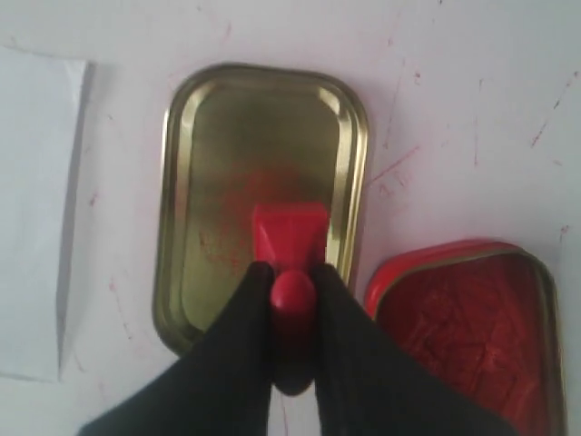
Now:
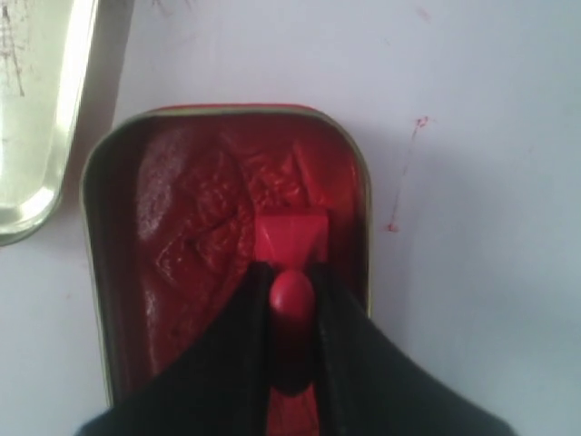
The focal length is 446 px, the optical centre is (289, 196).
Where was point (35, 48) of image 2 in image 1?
hidden
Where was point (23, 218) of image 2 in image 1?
hidden
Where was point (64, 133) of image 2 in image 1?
hidden
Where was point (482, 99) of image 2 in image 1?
out of view
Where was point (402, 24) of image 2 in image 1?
[548, 183]
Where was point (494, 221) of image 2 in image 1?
out of view
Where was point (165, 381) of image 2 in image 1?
on the gripper
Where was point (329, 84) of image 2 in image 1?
[504, 230]
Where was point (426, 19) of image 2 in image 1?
[563, 176]
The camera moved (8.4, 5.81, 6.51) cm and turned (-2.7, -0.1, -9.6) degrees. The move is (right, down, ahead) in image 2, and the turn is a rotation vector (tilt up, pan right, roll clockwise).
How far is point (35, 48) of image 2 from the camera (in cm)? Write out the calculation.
Same point in image 1: hidden, so can't triangulate
Depth ~ 13.8 cm
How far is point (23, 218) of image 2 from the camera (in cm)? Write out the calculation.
Same point in image 1: hidden, so can't triangulate
Depth ~ 14.6 cm
